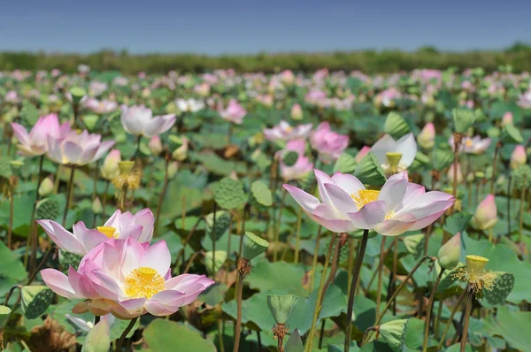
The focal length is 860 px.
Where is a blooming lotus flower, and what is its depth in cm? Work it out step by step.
Location: (127, 279)
Opposite edges: (41, 274), (212, 283)
Span in pixels = √((212 - 41)² + (283 - 274)²) = 171 px
Physical span ≈ 28.2 cm
Depth = focal length × physical span / span in pixels = 860 × 28.2 / 171 = 141.8 cm
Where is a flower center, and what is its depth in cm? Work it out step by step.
Location: (143, 282)
Opposite edges: (124, 284), (165, 281)
Span in pixels = √((165 - 124)² + (284 - 281)²) = 41 px
Physical span ≈ 6.9 cm
Depth = focal length × physical span / span in pixels = 860 × 6.9 / 41 = 144.7 cm
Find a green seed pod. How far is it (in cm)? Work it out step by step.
Location: (281, 306)
Opposite edges: (277, 323), (284, 294)
Span in pixels = √((284 - 277)² + (323 - 294)²) = 30 px
Physical span ≈ 5.0 cm
Depth = focal length × physical span / span in pixels = 860 × 5.0 / 30 = 143.3 cm
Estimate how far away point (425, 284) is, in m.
2.190
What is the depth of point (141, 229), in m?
1.500
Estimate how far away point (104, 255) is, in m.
1.414
